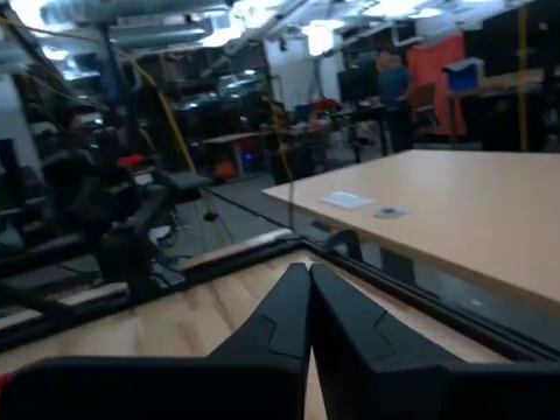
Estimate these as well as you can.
If you stretched a string from the surface at (15, 251) straight to the surface at (515, 359), how long would it be (m)? 1.23
how far away is the surface at (208, 100) from the surface at (271, 40)
(Unit: m) 1.23
I need to know which of the surface at (515, 359) and the surface at (15, 251) is farther from the camera. surface at (15, 251)
How far into the scene is the surface at (212, 98), counting from the camera (m)? 5.27
Which is farther out, the surface at (408, 228) or the surface at (271, 40)? surface at (271, 40)
Along the viewing direction, how far away is the surface at (130, 28) (m)? 5.17
The surface at (208, 100) is how far from the camera (m)? 5.25
